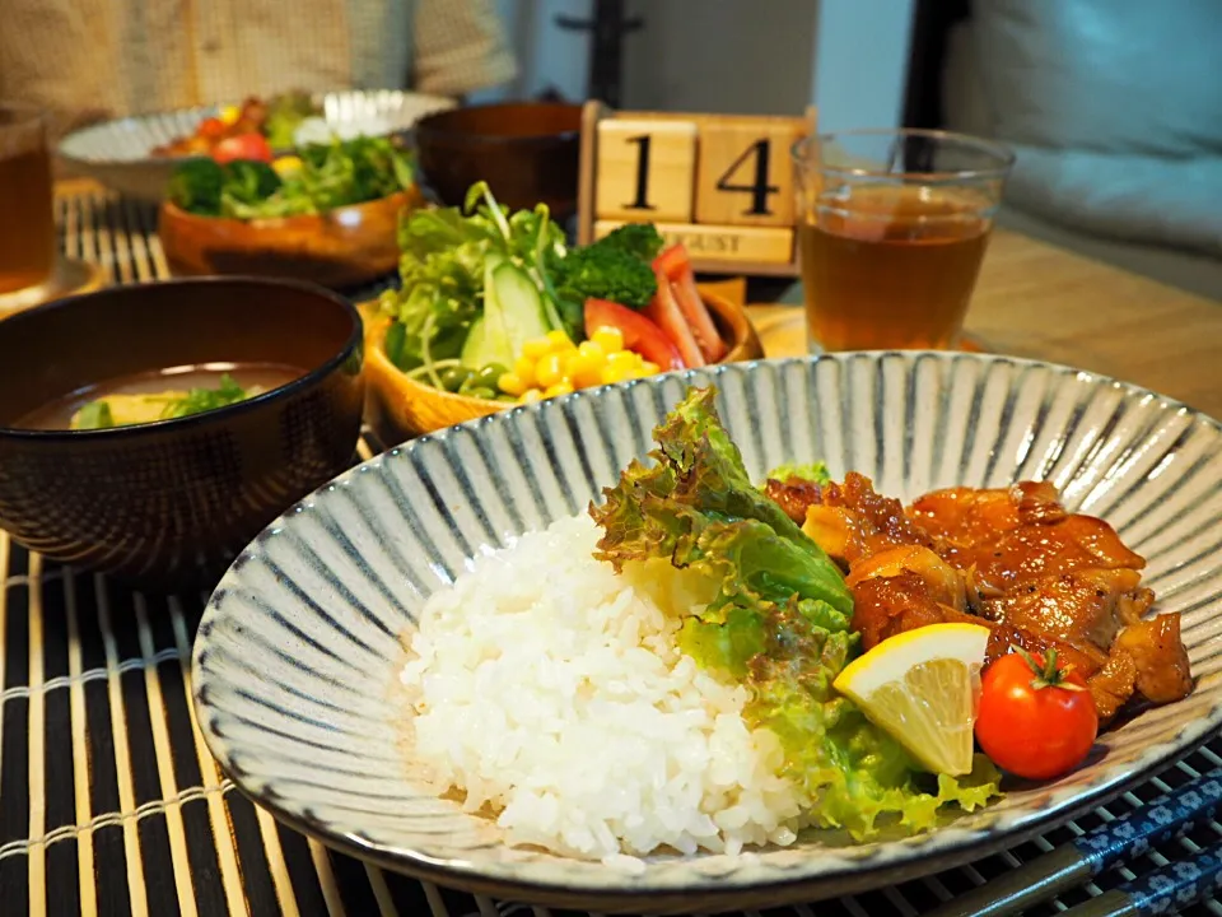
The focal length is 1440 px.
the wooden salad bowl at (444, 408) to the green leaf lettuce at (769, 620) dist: 6.6 in
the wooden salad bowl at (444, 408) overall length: 5.6 in
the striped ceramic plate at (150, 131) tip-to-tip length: 8.8 in
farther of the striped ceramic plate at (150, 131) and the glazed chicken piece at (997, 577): the striped ceramic plate
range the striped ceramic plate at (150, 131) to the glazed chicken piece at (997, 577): 23.9 in
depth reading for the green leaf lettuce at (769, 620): 14.9 in
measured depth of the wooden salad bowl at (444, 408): 19.6 in
